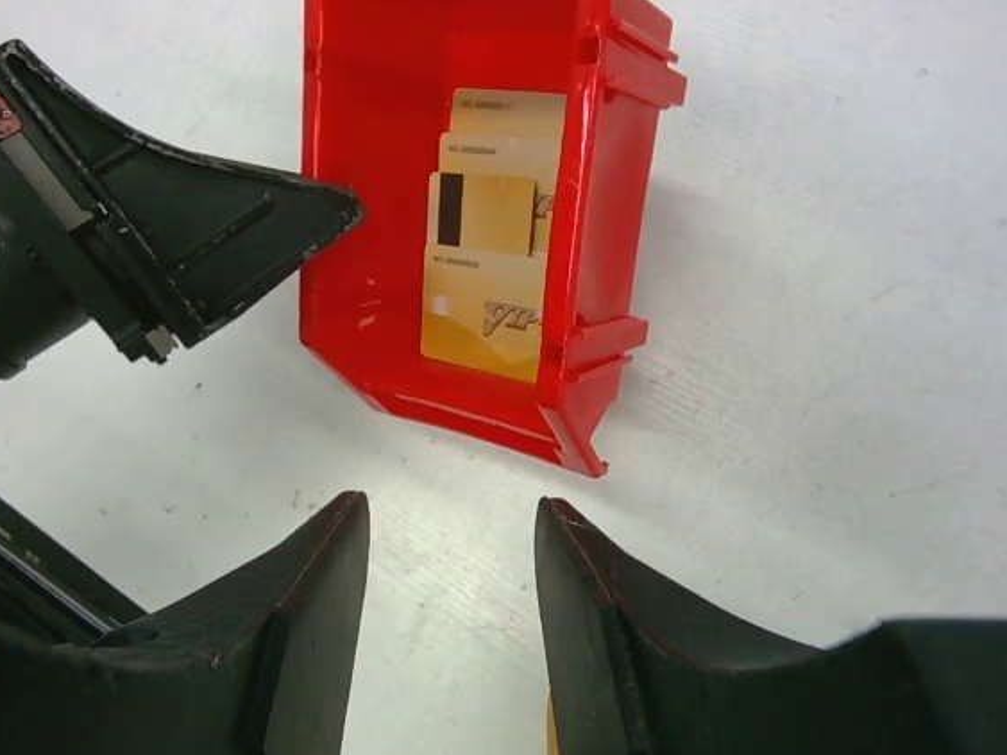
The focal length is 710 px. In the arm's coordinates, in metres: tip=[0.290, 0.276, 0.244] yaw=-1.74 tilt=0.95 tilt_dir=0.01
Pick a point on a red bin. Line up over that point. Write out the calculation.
Red bin: at (389, 59)
Spot straight below the gripper: (566, 482)
Gap right in the image ≈ -0.055 m
Gap up in the image ≈ 0.170 m
Image right, in the arm's axes = (cos(yaw), sin(yaw)) = (cos(-1.74), sin(-1.74)) = (-0.168, -0.986)
Image up, in the arm's axes = (-sin(yaw), cos(yaw)) = (0.986, -0.168)
Move = gap right × image right + gap up × image up = -0.055 × (-0.168, -0.986) + 0.170 × (0.986, -0.168) = (0.177, 0.026) m
Target = tip + move = (0.290, 0.276) + (0.177, 0.026) = (0.467, 0.302) m
Distance to move = √(0.177² + 0.026²) = 0.179 m
Lined up to begin with (within 0.02 m)? 0.179 ≥ 0.02, so no
